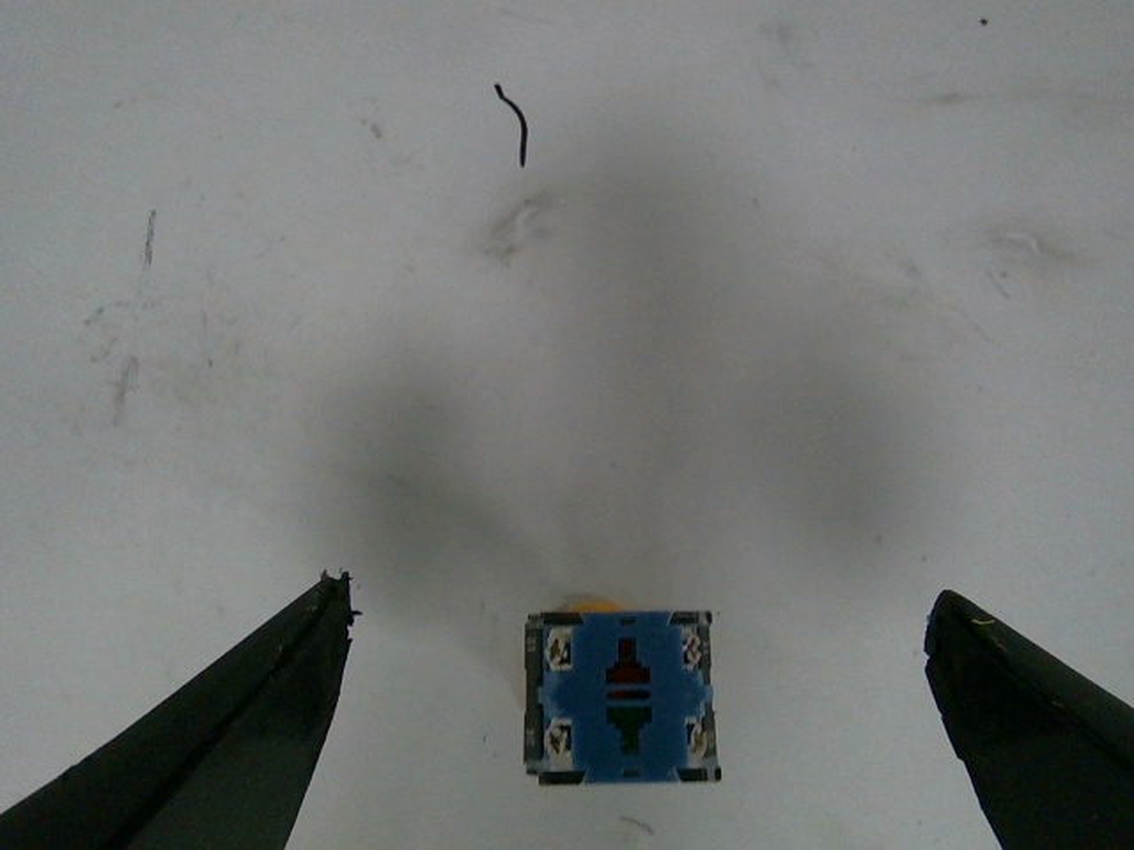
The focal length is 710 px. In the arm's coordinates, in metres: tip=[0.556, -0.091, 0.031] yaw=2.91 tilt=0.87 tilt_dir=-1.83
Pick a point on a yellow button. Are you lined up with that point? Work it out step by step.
Yellow button: pixel (622, 695)
Spot straight below the gripper: (607, 606)
Error right in the picture ≈ 0.003 m
Error up in the picture ≈ -0.016 m
Picture right, in the arm's axes = (cos(yaw), sin(yaw)) = (cos(2.91), sin(2.91)) = (-0.973, 0.230)
Picture up, in the arm's axes = (-sin(yaw), cos(yaw)) = (-0.230, -0.973)
Move = error right × picture right + error up × picture up = 0.003 × (-0.973, 0.230) + (-0.016) × (-0.230, -0.973) = (0.001, 0.016) m
New position = tip + move = (0.556, -0.091) + (0.001, 0.016) = (0.557, -0.075) m
Distance to move = √(0.001² + 0.016²) = 0.016 m
Lined up (within 0.02 m)? 0.016 < 0.02, so yes
